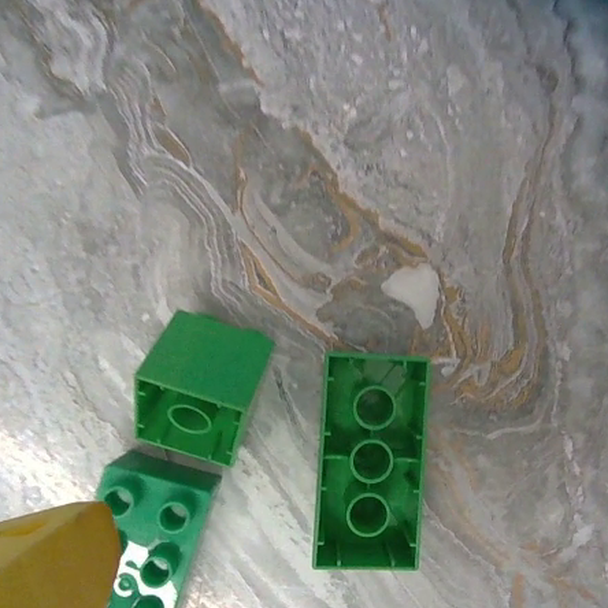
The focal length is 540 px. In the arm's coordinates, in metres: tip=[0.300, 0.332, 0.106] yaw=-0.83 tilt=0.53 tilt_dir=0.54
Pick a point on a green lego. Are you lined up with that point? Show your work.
Green lego: at (373, 429)
Going straight down, the gripper lands at: (357, 459)
Gap right in the picture ≈ 0.005 m
Gap up in the picture ≈ 0.009 m
Picture right, in the arm's axes = (cos(yaw), sin(yaw)) = (cos(-0.83), sin(-0.83)) = (0.675, -0.738)
Picture up, in the arm's axes = (-sin(yaw), cos(yaw)) = (0.738, 0.675)
Move = gap right · picture right + gap up · picture up = 0.005 · (0.675, -0.738) + 0.009 · (0.738, 0.675) = (0.010, 0.002) m
New position = tip + move = (0.300, 0.332) + (0.010, 0.002) = (0.310, 0.334) m
Length of the move = √(0.010² + 0.002²) = 0.010 m
Lined up (within 0.02 m)? 0.010 < 0.02, so yes
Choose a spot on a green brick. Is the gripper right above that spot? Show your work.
Green brick: at (158, 497)
Going straight down, the gripper lands at: (357, 459)
Gap right in the picture ≈ -0.058 m
Gap up in the picture ≈ -0.009 m
Picture right, in the arm's axes = (cos(yaw), sin(yaw)) = (cos(-0.83), sin(-0.83)) = (0.675, -0.738)
Picture up, in the arm's axes = (-sin(yaw), cos(yaw)) = (0.738, 0.675)
Move = gap right · picture right + gap up · picture up = -0.058 · (0.675, -0.738) + (-0.009) · (0.738, 0.675) = (-0.046, 0.037) m
New position = tip + move = (0.300, 0.332) + (-0.046, 0.037) = (0.254, 0.369) m
Length of the move = √((-0.046)² + 0.037²) = 0.059 m
Lined up (within 0.02 m)? 0.059 ≥ 0.02, so no
